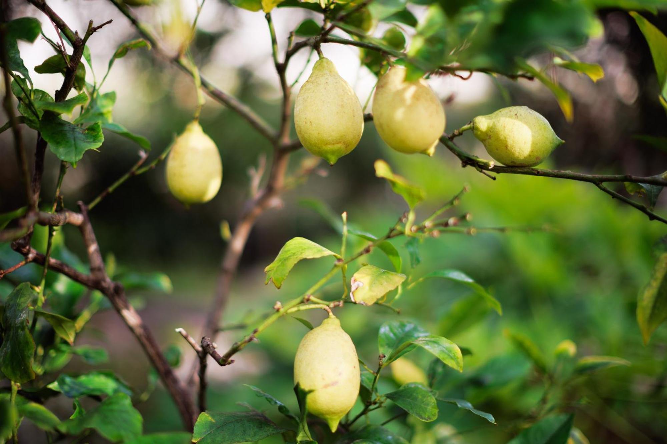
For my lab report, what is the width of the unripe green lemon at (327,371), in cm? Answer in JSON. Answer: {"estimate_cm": 5.1}
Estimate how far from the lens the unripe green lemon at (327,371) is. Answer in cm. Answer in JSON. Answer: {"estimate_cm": 45.5}
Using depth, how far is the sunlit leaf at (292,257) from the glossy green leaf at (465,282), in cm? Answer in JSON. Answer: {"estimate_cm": 18.8}
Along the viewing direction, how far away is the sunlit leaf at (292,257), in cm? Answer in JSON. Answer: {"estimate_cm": 47.8}
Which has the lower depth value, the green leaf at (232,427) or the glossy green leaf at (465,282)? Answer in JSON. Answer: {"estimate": "green leaf"}
